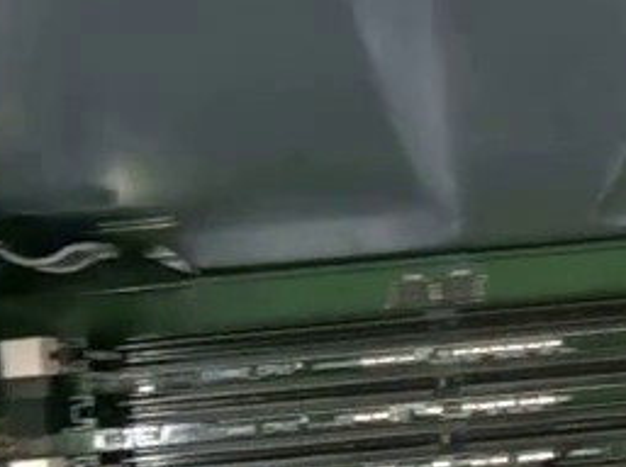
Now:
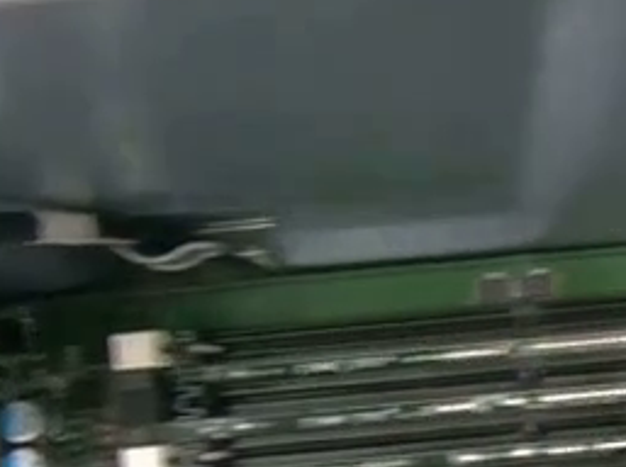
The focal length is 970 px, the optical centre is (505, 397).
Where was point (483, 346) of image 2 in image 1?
[399, 352]
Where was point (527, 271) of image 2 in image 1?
[447, 272]
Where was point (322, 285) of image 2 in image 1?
[230, 288]
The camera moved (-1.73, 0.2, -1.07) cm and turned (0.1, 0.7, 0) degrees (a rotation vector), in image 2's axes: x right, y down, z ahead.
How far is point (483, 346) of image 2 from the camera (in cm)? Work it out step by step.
In image 1: (399, 352)
Lens distortion: small
Without the rotation = (399, 352) rotated by (-0.1, -0.7, 0) degrees = (387, 354)
Disparity in x = 387 - 483 = -96 px
Pixels from centre = 387 - 505 = -118 px
Depth = (focal length * move right - pixels from centre * move ahead) / disparity = (970 * (-1.73) - (-118) * (-1.07)) / (-96) = (-1678.1 - 126.26) / (-96) = -1804.36 / (-96) = 18.8 cm
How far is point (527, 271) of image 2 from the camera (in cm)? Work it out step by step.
In image 1: (447, 272)
Lens distortion: small
Without the rotation = (447, 272) rotated by (-0.1, -0.7, 0) degrees = (435, 274)
Disparity in x = 435 - 527 = -92 px
Pixels from centre = 435 - 505 = -70 px
Depth = (focal length * move right - pixels from centre * move ahead) / disparity = (970 * (-1.73) - (-70) * (-1.07)) / (-92) = (-1678.1 - 74.9) / (-92) = -1753 / (-92) = 19.1 cm
